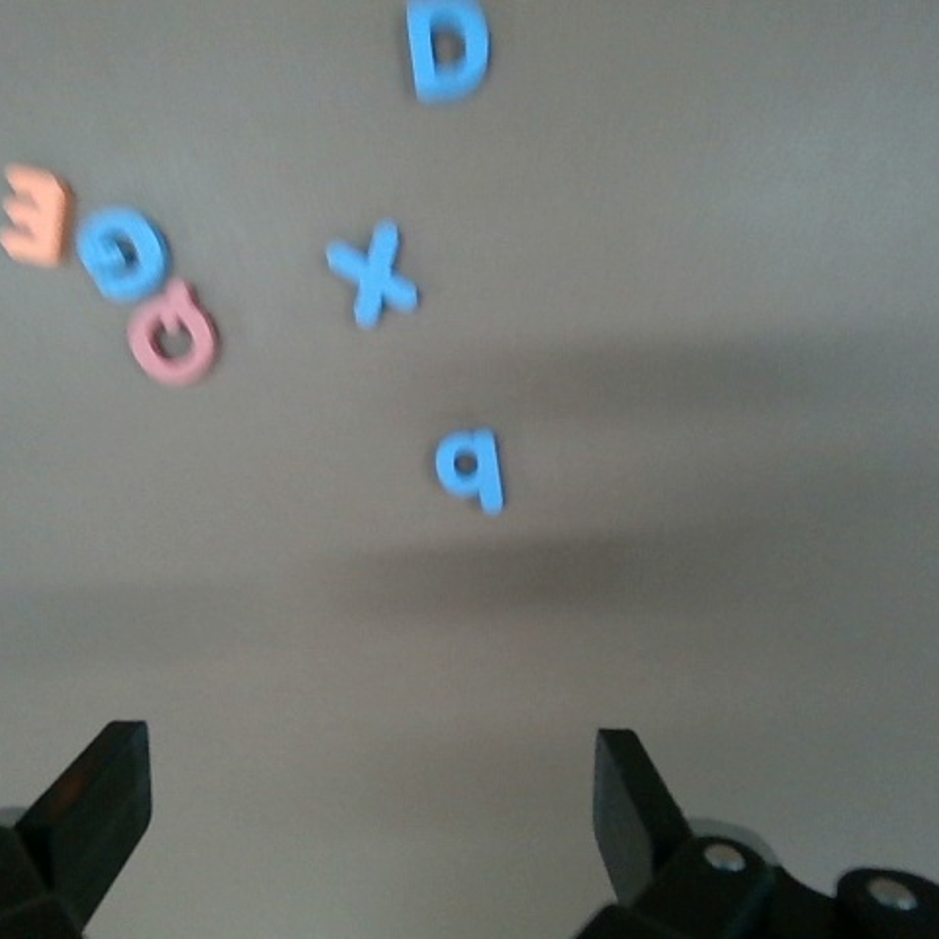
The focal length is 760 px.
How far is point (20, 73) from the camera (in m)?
0.285
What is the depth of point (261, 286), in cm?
30.2
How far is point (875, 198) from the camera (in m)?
0.292
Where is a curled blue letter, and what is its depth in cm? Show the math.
Location: (439, 83)
Opposite edges: (411, 51), (488, 51)
Apparent size = 488 - 411 = 77 px
Actual size ≈ 2.8 cm
Distance = focal length · actual size / apparent size = 760 · 2.8 / 77 = 27.6 cm
